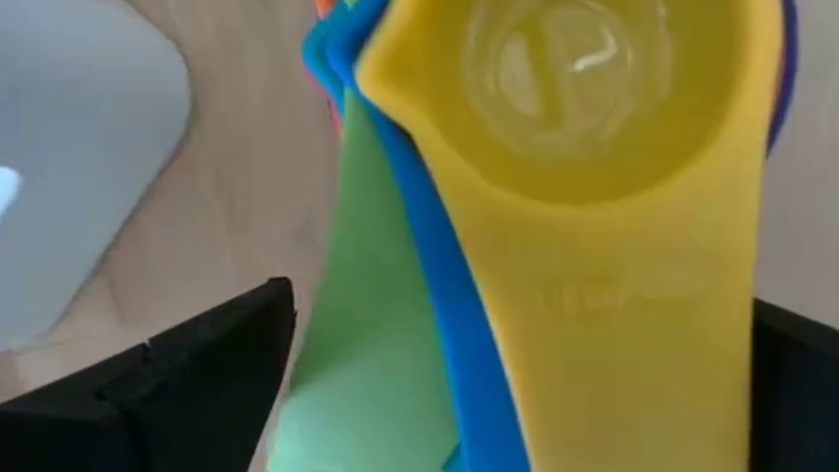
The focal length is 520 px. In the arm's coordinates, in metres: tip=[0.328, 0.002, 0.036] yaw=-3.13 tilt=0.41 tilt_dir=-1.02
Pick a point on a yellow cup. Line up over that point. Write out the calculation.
Yellow cup: pixel (570, 61)
Going straight down, the gripper lands at: (483, 298)
Gap right in the image ≈ 0.018 m
Gap up in the image ≈ 0.045 m
Image right, in the arm's axes = (cos(yaw), sin(yaw)) = (cos(-3.13), sin(-3.13)) = (-1.000, -0.012)
Image up, in the arm's axes = (-sin(yaw), cos(yaw)) = (0.012, -1.000)
Move = gap right * image right + gap up * image up = 0.018 * (-1.000, -0.012) + 0.045 * (0.012, -1.000) = (-0.017, -0.045) m
Goal = tip + move = (0.328, 0.002) + (-0.017, -0.045) = (0.311, -0.043) m
Distance to move = sqrt((-0.017)^2 + (-0.045)^2) = 0.048 m
Lined up already (within 0.02 m)? 0.048 >= 0.02, so no
